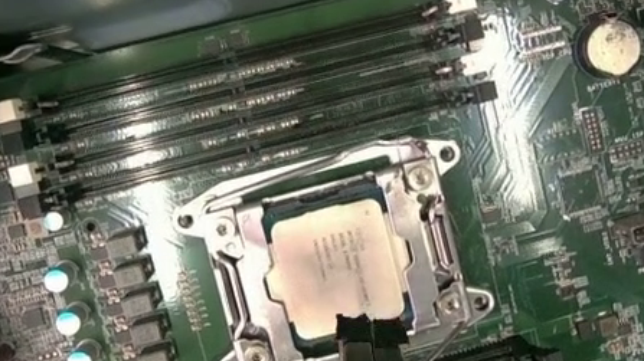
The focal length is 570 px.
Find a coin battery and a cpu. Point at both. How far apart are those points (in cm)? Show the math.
Coin battery: at (608, 42), depth ≈ 20.3 cm
Cpu: at (330, 262), depth ≈ 19.6 cm
Offset across the image ≈ 12.6 cm
Depth offset = 20.3 - 19.6 = 0.7 cm
Total distance = √(offset across the image² + depth offset²) = √(12.6² + 0.7²) = 12.6 cm
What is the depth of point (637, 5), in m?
0.21
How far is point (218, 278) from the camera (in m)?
0.20
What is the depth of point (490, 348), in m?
0.21
